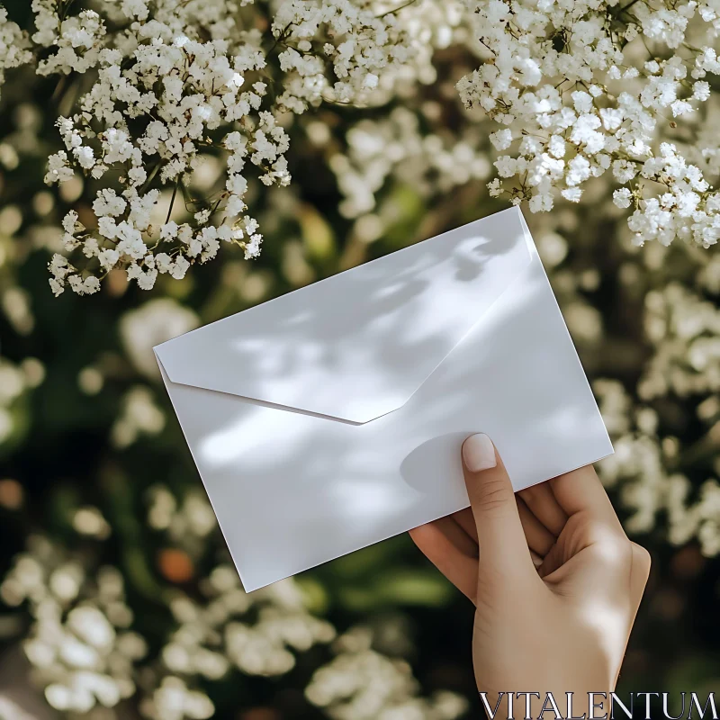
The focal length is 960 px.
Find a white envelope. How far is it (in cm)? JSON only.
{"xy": [382, 395], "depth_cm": 40.9}
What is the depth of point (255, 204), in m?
0.430
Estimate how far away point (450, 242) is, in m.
0.419
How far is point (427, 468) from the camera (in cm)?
41.4
